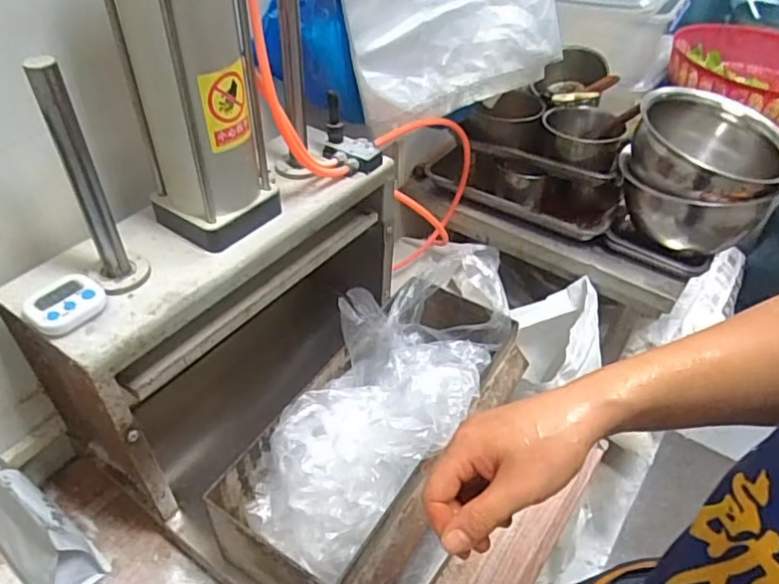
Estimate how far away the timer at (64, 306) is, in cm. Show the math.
Endpoints: (31, 327), (99, 284)
Physical span ~ 7.9 cm
Apparent span = sqrt((99 - 31)**2 + (327 - 284)**2) = 80 px
Focal length ~ 600 px
Depth = focal length * physical span / apparent span = 600 * 7.9 / 80 = 59.2 cm
